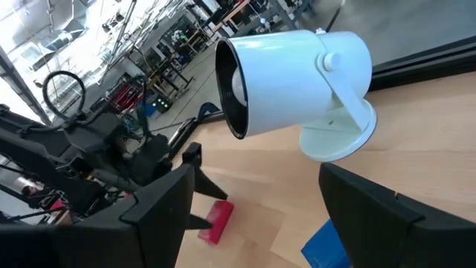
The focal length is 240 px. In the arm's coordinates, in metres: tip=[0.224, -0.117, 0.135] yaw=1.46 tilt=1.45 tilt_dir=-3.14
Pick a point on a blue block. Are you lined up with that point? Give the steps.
Blue block: pixel (323, 250)
Spot straight below the gripper: below the picture
Offset right in the picture ≈ -0.038 m
Offset up in the picture ≈ 0.047 m
Picture right, in the arm's axes = (cos(yaw), sin(yaw)) = (cos(1.46), sin(1.46)) = (0.111, 0.994)
Picture up, in the arm's axes = (-sin(yaw), cos(yaw)) = (-0.994, 0.111)
Move = offset right * picture right + offset up * picture up = -0.038 * (0.111, 0.994) + 0.047 * (-0.994, 0.111) = (-0.051, -0.033) m
New position = tip + move = (0.224, -0.117) + (-0.051, -0.033) = (0.173, -0.150) m
Distance to move = sqrt((-0.051)^2 + (-0.033)^2) = 0.061 m
Lined up (within 0.02 m)? 0.061 >= 0.02, so no
